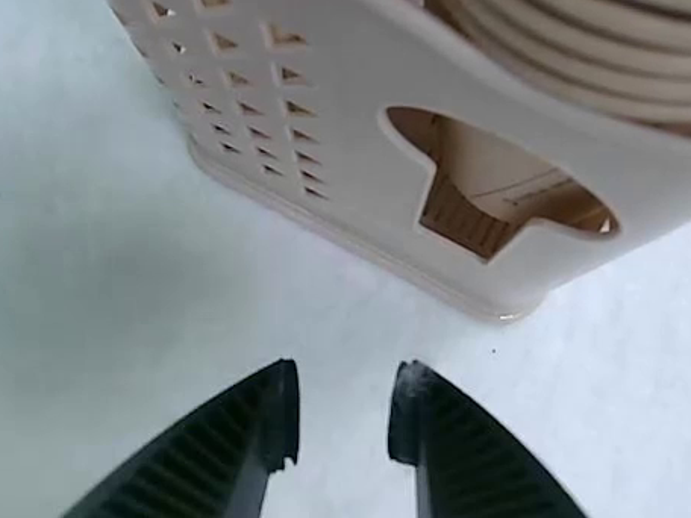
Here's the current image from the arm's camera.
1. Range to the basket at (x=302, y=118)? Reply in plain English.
About 6.3 inches.
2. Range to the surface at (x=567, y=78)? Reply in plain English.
About 3.5 inches.
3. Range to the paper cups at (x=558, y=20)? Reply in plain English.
About 3.2 inches.
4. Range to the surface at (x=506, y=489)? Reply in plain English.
About 3.9 inches.
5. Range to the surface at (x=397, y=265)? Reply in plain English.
About 9.5 inches.
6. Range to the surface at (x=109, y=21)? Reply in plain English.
About 11.0 inches.
